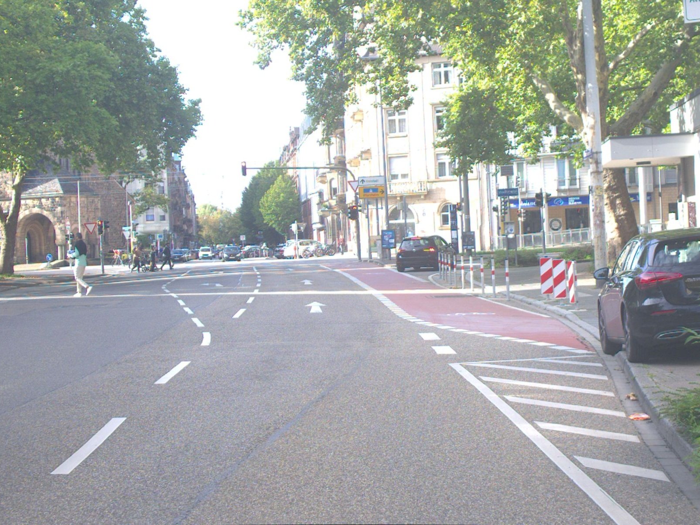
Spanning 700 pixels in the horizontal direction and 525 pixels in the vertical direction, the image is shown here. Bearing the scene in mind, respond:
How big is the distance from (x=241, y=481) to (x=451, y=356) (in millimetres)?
9645

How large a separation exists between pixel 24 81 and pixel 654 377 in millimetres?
49821

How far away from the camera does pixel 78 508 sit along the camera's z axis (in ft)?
27.9

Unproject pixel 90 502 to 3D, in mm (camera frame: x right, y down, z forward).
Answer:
(-1493, 1375, 8627)

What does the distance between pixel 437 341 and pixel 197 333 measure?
446cm

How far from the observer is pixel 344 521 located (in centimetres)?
801

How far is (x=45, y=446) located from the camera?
11.1m

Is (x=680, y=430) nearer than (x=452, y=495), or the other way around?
(x=452, y=495)

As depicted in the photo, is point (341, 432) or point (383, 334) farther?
point (383, 334)

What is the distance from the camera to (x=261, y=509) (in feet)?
27.1

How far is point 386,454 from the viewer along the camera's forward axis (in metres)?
10.4

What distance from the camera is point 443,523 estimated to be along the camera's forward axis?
7.89 meters

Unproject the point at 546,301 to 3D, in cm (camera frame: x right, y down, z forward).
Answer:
(416, 81, 3168)

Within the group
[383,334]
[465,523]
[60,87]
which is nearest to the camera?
[465,523]

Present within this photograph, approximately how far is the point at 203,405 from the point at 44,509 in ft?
16.7

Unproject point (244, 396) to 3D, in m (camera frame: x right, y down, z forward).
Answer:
(-1.01, 1.27, 14.37)

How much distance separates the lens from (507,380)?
15.6m

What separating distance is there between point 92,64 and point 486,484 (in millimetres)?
52781

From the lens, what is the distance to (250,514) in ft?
26.7

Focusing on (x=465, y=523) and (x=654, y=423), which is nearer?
(x=465, y=523)

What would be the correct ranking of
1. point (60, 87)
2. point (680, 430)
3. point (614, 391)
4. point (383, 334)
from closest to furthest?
point (680, 430) < point (614, 391) < point (383, 334) < point (60, 87)

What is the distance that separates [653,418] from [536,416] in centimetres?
97

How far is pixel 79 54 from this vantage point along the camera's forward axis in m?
60.4
